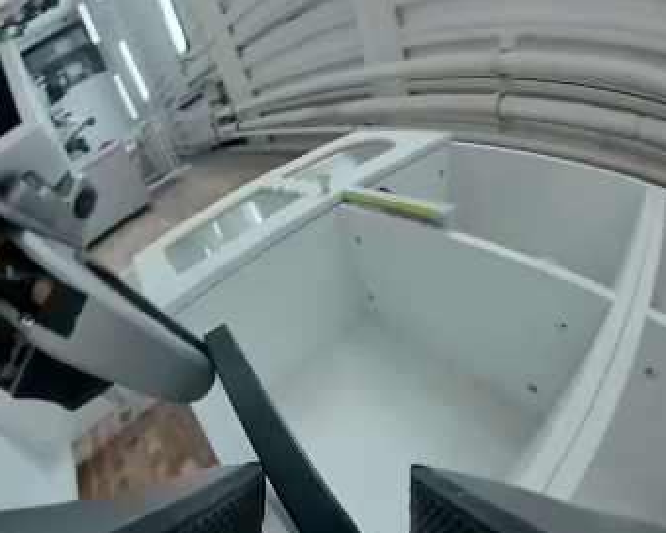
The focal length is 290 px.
I'd like to know how much farther point 251,189 is than point 347,416 from where the camera is. approximately 200mm
I'd like to know how much farther point 349,292 is than point 475,312 from where the camera is. approximately 197mm
I'd like to know how much farther point 239,171 is than point 308,214 from where the camera is. approximately 1804mm
depth of point 279,73 approximately 2483mm
What distance is there between point 349,292 and point 239,171? approximately 2018mm
Tell me how far it is between point 475,312 and point 251,189. approximately 508mm
Length of the straight line joining point 308,214 and point 347,416? approximately 325mm
